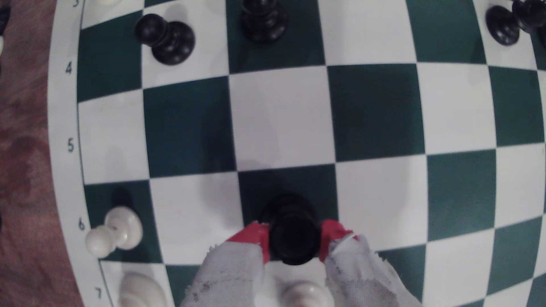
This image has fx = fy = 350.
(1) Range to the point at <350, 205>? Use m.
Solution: 0.130 m
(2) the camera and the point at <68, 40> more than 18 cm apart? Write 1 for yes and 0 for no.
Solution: 0
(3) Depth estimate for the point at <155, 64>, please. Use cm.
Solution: 12.7 cm
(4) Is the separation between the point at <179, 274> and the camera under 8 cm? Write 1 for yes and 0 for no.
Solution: 0
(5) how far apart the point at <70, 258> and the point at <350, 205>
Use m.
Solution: 0.136 m
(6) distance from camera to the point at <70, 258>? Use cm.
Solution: 13.6 cm
